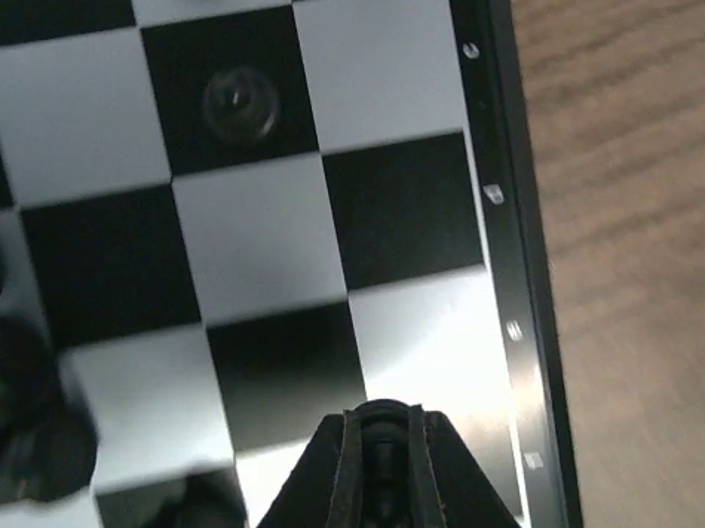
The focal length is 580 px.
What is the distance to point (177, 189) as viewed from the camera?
12.3cm

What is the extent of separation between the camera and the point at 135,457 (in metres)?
0.132

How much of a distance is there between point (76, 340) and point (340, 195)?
6.4 centimetres

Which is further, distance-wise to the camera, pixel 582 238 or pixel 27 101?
pixel 582 238

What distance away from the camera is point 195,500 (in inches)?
5.31

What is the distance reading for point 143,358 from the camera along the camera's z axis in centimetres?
12.9

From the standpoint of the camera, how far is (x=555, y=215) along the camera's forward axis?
5.78 inches

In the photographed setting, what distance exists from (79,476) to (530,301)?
0.102 meters

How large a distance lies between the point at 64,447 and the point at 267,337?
4.5cm

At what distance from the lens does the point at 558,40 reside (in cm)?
14.0

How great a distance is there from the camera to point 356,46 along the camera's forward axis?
0.121 meters

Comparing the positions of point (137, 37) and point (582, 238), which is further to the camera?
point (582, 238)

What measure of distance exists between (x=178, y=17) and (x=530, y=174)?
82 mm

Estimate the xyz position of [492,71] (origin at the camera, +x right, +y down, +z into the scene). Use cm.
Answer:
(3.1, -4.2, 12.4)

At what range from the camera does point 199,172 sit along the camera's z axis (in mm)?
123

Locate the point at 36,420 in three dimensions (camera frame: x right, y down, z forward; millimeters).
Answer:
(-61, 30, 116)

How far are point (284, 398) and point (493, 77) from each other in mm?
85

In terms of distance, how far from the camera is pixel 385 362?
0.435 ft

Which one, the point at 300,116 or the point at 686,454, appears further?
the point at 686,454

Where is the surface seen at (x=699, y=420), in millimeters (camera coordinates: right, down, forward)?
(97, 44, 159)

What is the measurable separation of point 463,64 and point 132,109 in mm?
70
